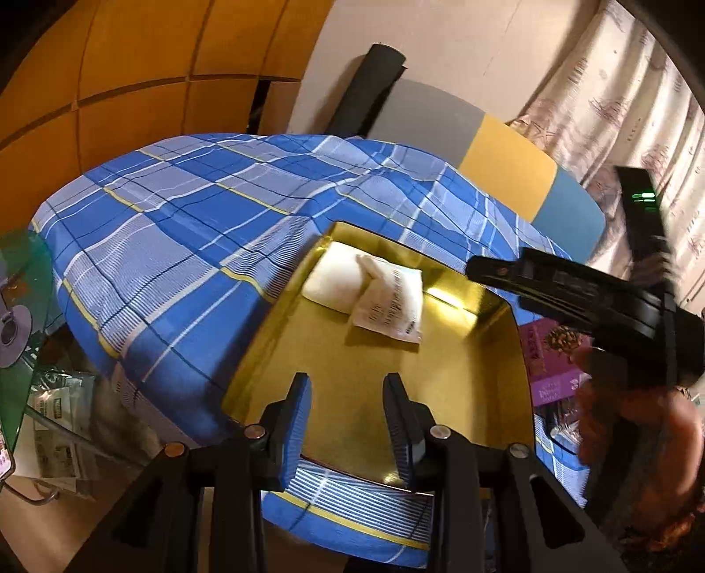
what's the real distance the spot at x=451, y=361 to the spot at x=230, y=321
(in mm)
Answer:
About 247 millimetres.
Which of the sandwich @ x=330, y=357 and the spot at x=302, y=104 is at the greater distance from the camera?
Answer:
The camera can't see the sandwich from here.
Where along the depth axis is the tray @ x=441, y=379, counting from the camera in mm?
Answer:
About 278 millimetres.
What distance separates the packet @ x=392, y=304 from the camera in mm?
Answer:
About 277 millimetres.
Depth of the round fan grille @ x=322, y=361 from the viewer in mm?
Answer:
No round fan grille in view, so I can't say.
